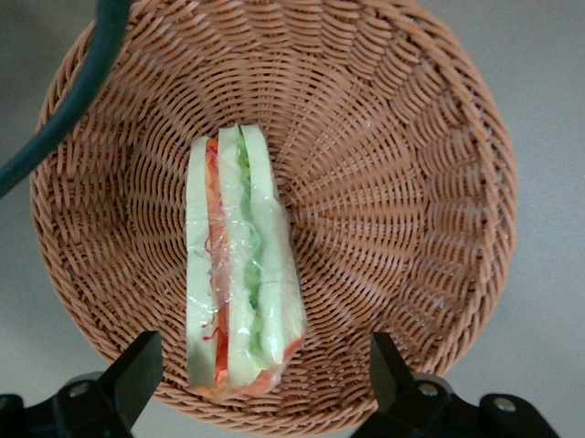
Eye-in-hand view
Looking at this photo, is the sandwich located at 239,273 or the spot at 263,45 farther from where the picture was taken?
spot at 263,45
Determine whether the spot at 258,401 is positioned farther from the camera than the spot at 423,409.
Yes
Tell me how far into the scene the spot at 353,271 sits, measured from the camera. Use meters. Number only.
0.246
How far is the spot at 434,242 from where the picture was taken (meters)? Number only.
0.232
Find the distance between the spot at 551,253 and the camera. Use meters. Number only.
0.246
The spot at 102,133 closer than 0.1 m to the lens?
No
